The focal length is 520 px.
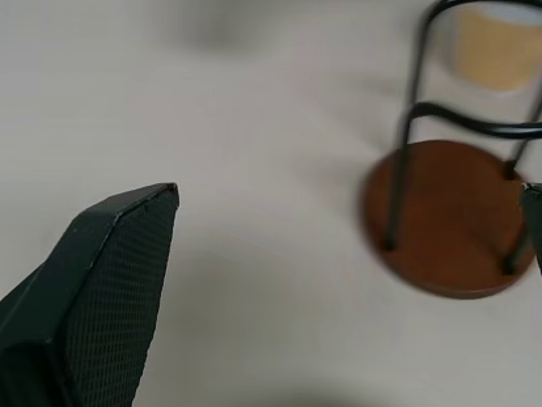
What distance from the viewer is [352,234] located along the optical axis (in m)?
0.299

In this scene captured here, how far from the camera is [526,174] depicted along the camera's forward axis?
0.312 meters

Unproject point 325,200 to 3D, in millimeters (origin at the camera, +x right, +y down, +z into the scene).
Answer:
(33, -2, 312)

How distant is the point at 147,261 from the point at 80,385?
0.084 ft

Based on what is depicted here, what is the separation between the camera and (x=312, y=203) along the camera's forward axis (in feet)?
1.025

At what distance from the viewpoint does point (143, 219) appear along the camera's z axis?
0.086 m

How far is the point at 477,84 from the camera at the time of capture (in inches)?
13.89

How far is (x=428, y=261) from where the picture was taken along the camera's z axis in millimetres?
279

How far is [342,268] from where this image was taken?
0.944 feet

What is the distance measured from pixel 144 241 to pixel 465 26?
30.5 centimetres

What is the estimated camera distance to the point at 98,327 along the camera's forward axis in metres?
0.070

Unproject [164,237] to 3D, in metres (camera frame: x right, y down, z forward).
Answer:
(-0.020, 0.006, 0.098)

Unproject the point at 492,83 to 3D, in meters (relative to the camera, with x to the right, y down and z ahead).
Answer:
(0.155, -0.084, 0.348)

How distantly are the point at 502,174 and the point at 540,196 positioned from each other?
228 millimetres

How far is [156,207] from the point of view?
0.093 metres
